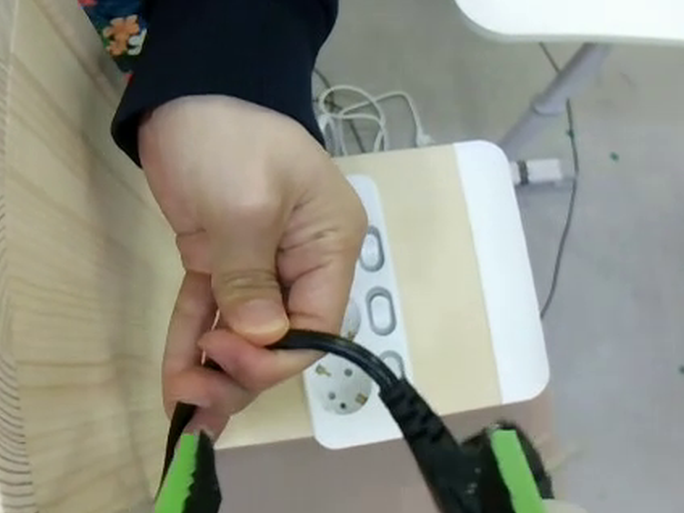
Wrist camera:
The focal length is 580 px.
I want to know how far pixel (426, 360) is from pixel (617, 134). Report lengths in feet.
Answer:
4.5 feet
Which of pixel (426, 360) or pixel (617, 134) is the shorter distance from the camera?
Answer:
pixel (426, 360)
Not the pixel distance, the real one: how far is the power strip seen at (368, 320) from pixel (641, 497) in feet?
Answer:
4.4 feet
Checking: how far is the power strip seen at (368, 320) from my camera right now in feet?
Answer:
1.2 feet
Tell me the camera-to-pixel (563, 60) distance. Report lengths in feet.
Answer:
5.0 feet
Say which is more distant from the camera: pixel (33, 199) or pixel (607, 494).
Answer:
pixel (607, 494)
